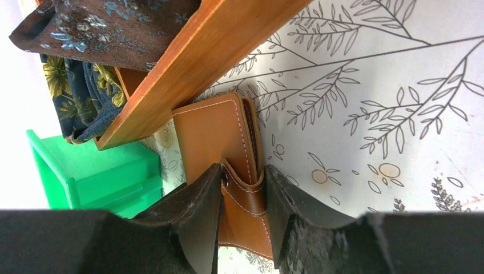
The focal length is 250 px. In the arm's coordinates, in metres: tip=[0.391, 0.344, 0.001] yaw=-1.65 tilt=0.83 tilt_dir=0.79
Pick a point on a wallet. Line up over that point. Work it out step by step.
Wallet: at (216, 122)
Spot straight below the gripper: (243, 170)
Gap right in the picture ≈ -0.017 m
Gap up in the picture ≈ 0.027 m
Picture right, in the arm's axes = (cos(yaw), sin(yaw)) = (cos(-1.65), sin(-1.65)) = (-0.079, -0.997)
Picture up, in the arm's axes = (-sin(yaw), cos(yaw)) = (0.997, -0.079)
Move = gap right × picture right + gap up × picture up = -0.017 × (-0.079, -0.997) + 0.027 × (0.997, -0.079) = (0.028, 0.015) m
Target = tip + move = (0.391, 0.344) + (0.028, 0.015) = (0.419, 0.359) m
Distance to move = √(0.028² + 0.015²) = 0.032 m
Already lined up (within 0.02 m)? 0.032 ≥ 0.02, so no
